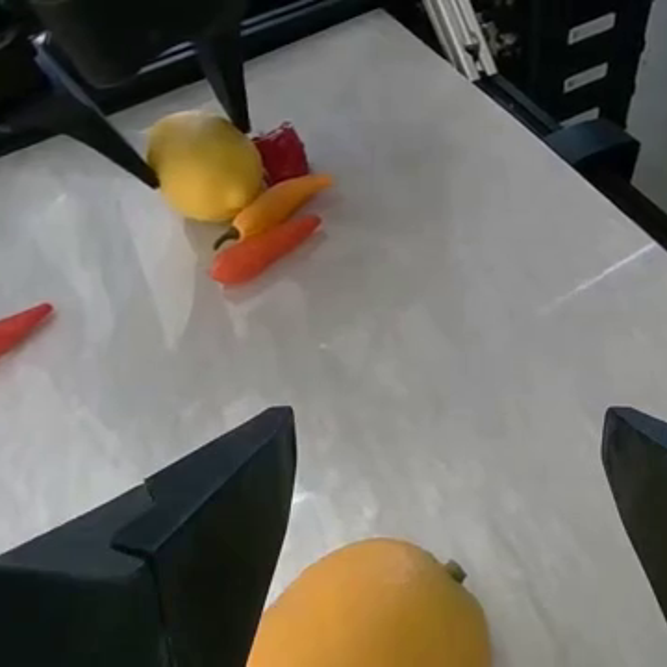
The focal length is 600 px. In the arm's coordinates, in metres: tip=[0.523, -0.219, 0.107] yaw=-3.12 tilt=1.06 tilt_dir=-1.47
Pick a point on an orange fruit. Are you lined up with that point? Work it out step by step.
Orange fruit: at (367, 603)
Where the gripper would land if lowered vertically: (472, 574)
Error right in the image ≈ -0.025 m
Error up in the image ≈ -0.011 m
Image right, in the arm's axes = (cos(yaw), sin(yaw)) = (cos(-3.12), sin(-3.12)) = (-1.000, -0.022)
Image up, in the arm's axes = (-sin(yaw), cos(yaw)) = (0.022, -1.000)
Move = error right * image right + error up * image up = -0.025 * (-1.000, -0.022) + (-0.011) * (0.022, -1.000) = (0.025, 0.012) m
New position = tip + move = (0.523, -0.219) + (0.025, 0.012) = (0.548, -0.207) m
Distance to move = sqrt(0.025^2 + 0.012^2) = 0.028 m
Lined up (within 0.02 m)? 0.028 >= 0.02, so no
